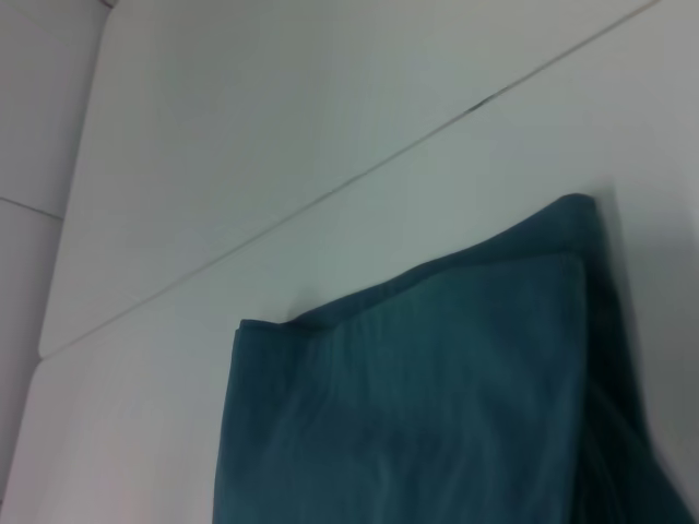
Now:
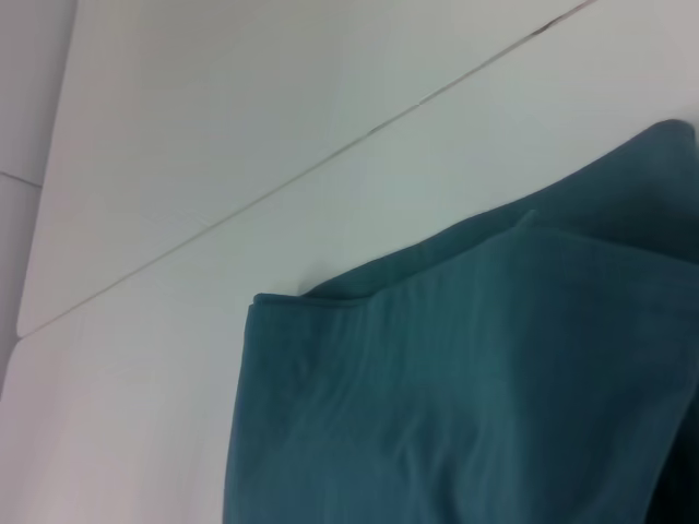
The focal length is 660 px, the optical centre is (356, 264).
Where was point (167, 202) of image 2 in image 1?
[175, 238]
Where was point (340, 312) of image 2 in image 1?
[313, 340]
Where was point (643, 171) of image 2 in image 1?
[551, 233]
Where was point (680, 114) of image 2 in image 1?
[582, 187]
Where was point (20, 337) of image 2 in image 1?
[42, 358]
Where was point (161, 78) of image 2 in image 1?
[175, 125]
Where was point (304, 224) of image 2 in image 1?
[290, 263]
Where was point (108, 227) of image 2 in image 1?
[122, 258]
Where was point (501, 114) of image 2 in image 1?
[451, 177]
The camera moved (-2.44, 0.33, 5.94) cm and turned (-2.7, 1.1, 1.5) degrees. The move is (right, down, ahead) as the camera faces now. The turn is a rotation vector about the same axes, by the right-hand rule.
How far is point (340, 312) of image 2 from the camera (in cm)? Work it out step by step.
In image 1: (313, 340)
Lens distortion: small
With the camera's turn undone = (313, 340) rotated by (2.7, -1.1, -1.5) degrees = (302, 310)
Parallax in x = 302 − 340 = -38 px
Pixels from centre = 302 − 356 = -54 px
Depth = (focal length × move right − pixels from centre × move ahead) / parallax = (660 × (-2.44) − (-54) × 5.94) / (-38) = (-1610.4 − (-320.76)) / (-38) = -1289.64 / (-38) = 33.9 cm
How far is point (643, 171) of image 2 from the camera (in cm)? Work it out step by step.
In image 1: (551, 233)
Lens distortion: small
With the camera's turn undone = (551, 233) rotated by (2.7, -1.1, -1.5) degrees = (537, 197)
Parallax in x = 537 − 643 = -106 px
Pixels from centre = 537 − 356 = 181 px
Depth = (focal length × move right − pixels from centre × move ahead) / parallax = (660 × (-2.44) − 181 × 5.94) / (-106) = (-1610.4 − 1075.14) / (-106) = -2685.54 / (-106) = 25.3 cm
